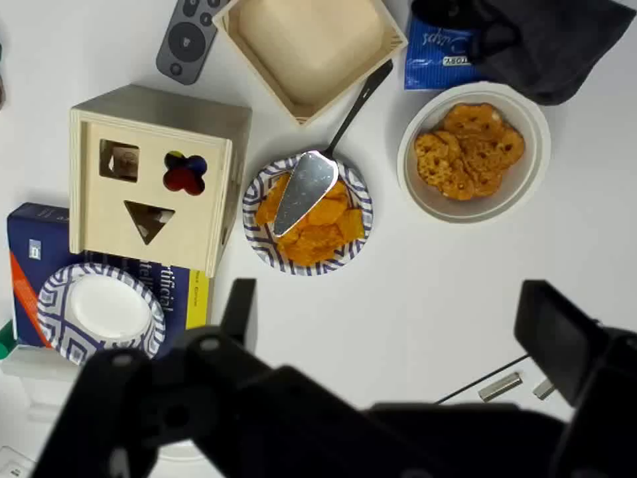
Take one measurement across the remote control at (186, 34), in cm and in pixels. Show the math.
Physical span ≈ 4.7 cm
Endpoints: (168, 27), (211, 44)
Span in the image = √((211 − 168)² + (44 − 27)²) = 46 px
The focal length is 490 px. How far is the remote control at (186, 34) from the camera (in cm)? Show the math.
Distance = focal length × physical span ÷ span in the image = 490 × 4.7 ÷ 46 = 50.1 cm
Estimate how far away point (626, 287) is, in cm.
61.8
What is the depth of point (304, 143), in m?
0.556
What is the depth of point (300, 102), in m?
0.534
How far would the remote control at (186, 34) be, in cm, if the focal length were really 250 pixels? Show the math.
Distance = focal length × physical span ÷ span in the image = 250 × 4.7 ÷ 46 = 25.5 cm
